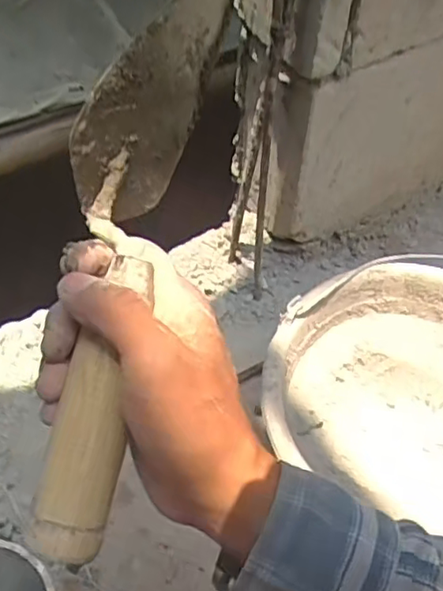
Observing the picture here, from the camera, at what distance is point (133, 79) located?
282mm

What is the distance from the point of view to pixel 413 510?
46.1 centimetres

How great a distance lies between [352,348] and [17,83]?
606 millimetres

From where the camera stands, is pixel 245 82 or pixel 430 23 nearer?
pixel 430 23

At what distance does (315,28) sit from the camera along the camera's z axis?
45.7 centimetres

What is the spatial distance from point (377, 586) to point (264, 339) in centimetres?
41.9

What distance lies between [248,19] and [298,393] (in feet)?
1.043

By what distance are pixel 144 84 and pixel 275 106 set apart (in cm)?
26.2

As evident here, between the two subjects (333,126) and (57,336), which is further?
(333,126)

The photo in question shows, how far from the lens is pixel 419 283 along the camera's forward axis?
0.551m

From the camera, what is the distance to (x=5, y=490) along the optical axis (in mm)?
543

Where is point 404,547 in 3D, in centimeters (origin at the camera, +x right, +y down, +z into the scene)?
(7.8, 10.7, 25.9)

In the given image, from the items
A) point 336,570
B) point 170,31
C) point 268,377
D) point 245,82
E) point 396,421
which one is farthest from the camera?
point 245,82

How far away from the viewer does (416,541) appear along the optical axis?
26.3cm

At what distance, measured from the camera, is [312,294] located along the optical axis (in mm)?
515

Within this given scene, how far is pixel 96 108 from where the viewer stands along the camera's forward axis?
0.268m

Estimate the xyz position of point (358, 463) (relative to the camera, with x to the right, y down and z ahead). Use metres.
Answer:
(0.109, 0.134, 0.490)

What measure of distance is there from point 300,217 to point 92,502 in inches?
16.62

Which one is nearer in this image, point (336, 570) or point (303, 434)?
point (336, 570)

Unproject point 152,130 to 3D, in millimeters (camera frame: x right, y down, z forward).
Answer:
(-34, -80, 307)

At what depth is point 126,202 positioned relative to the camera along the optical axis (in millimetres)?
317

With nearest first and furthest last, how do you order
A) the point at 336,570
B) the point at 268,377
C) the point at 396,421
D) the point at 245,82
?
the point at 336,570, the point at 268,377, the point at 396,421, the point at 245,82

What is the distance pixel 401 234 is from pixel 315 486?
1.817ft
